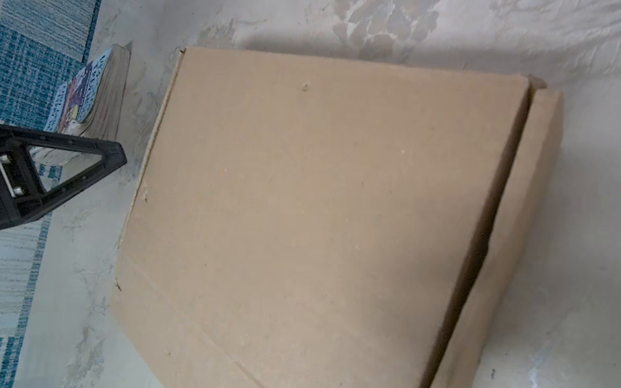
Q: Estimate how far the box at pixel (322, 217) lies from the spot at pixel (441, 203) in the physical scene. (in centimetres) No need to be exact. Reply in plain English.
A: Roughly 6 cm in a straight line.
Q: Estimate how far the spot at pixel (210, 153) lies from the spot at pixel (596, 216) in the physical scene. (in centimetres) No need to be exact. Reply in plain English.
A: Roughly 22 cm in a straight line.
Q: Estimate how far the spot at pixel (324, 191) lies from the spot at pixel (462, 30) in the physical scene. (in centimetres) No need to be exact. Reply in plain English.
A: Roughly 12 cm in a straight line.
